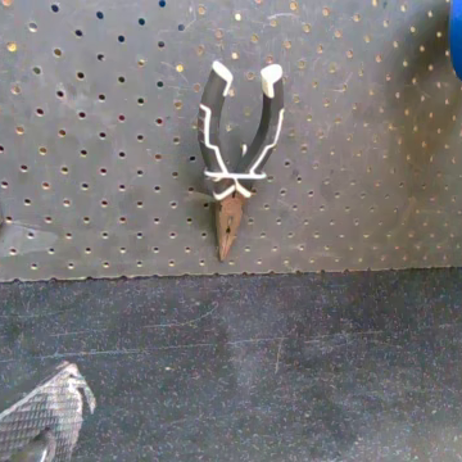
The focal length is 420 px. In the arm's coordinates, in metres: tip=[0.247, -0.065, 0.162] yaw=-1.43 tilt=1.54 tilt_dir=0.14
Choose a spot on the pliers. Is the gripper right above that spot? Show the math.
Pliers: pixel (231, 181)
Where the gripper would land: below the image
Offset right in the image ≈ -0.037 m
Offset up in the image ≈ 0.220 m
Image right, in the arm's axes = (cos(yaw), sin(yaw)) = (cos(-1.43), sin(-1.43)) = (0.140, -0.990)
Image up, in the arm's axes = (-sin(yaw), cos(yaw)) = (0.990, 0.140)
Move = offset right * image right + offset up * image up = -0.037 * (0.140, -0.990) + 0.220 * (0.990, 0.140) = (0.213, 0.067) m
Target = tip + move = (0.247, -0.065) + (0.213, 0.067) = (0.460, 0.002) m
Length of the move = sqrt(0.213^2 + 0.067^2) = 0.223 m
Lined up (within 0.02 m)? 0.223 >= 0.02, so no
